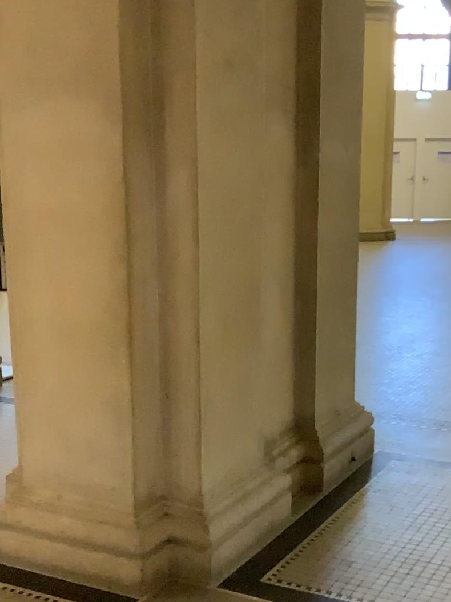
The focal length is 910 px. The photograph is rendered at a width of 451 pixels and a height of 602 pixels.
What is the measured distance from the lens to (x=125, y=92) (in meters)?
3.22

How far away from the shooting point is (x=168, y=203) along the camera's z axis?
3335 millimetres

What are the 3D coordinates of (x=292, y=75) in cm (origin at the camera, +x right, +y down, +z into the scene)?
(30, -100, 407)

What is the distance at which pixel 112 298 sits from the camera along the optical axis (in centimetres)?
327

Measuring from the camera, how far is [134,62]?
3.23 meters

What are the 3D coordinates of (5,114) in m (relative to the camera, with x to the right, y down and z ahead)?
(-0.79, -0.67, 3.36)

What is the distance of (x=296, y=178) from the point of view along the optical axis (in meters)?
4.21

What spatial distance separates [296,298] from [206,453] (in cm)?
112

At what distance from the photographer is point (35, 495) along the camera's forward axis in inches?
140

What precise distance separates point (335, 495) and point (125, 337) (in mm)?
1456

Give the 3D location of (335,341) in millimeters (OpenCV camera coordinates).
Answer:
(551, 202, 4527)

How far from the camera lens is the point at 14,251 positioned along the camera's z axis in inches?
138

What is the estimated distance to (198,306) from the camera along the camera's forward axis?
11.2 ft

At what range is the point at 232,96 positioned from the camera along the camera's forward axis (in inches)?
138
